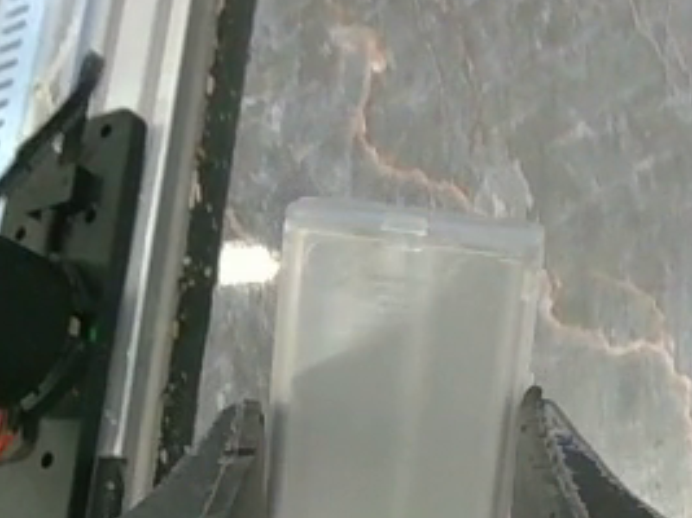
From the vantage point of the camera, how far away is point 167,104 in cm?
47.0

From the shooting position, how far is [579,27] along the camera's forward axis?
0.373 metres

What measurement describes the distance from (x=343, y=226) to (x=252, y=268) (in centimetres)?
26.9

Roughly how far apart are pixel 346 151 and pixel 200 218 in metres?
0.069

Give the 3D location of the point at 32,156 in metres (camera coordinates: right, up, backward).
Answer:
(-0.130, 0.042, -0.477)

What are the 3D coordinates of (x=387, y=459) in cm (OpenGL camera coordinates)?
(0.6, -2.6, -14.3)

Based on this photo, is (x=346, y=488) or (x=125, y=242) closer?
(x=346, y=488)

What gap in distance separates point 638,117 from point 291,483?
0.237 m

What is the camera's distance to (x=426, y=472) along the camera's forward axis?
142 millimetres

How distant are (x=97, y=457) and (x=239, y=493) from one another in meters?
0.319

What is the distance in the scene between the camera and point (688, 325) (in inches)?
12.27

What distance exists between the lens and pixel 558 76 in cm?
36.9

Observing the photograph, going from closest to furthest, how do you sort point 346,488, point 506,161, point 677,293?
point 346,488
point 677,293
point 506,161

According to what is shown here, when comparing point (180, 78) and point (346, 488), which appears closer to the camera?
point (346, 488)

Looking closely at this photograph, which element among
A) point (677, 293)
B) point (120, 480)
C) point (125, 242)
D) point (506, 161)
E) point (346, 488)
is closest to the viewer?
point (346, 488)

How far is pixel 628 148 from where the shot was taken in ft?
1.130

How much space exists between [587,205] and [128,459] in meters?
0.188

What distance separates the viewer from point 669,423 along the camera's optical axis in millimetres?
303

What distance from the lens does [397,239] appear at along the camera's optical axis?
0.468ft

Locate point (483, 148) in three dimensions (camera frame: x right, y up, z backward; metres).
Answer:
(0.047, 0.037, -0.375)

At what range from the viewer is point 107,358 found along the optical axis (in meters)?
0.426
